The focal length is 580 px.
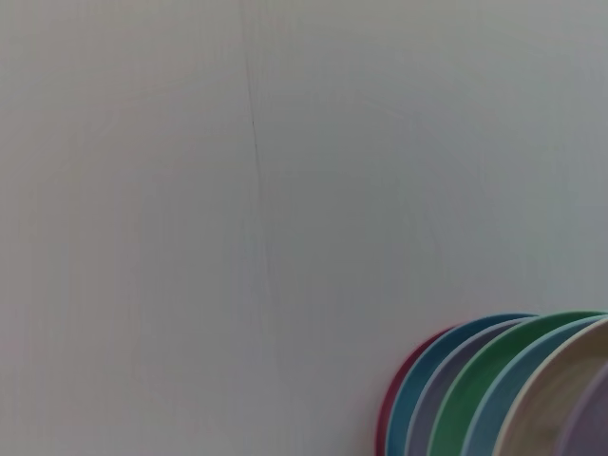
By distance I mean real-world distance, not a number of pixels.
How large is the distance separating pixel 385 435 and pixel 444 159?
19.6cm

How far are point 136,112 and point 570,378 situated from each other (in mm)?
310

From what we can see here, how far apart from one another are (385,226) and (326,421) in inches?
5.46

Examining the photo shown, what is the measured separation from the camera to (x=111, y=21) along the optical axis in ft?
1.340

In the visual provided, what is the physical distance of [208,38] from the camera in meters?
0.415

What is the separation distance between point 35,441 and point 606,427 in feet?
1.054

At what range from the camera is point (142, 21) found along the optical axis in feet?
1.348

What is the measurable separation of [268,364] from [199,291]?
6.7cm

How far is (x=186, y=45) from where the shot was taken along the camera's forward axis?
1.353 ft

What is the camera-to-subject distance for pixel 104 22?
40.8 centimetres

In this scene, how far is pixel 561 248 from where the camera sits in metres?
0.423

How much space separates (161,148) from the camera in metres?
0.401

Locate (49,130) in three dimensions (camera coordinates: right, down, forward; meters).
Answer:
(-0.167, -0.068, 0.394)

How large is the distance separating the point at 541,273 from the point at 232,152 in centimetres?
23.7

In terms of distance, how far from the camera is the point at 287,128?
0.412m

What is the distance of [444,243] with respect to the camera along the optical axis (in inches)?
16.23

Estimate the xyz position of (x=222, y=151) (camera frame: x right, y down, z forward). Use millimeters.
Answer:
(-52, -55, 405)

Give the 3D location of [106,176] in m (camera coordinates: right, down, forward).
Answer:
(-0.129, -0.037, 0.394)
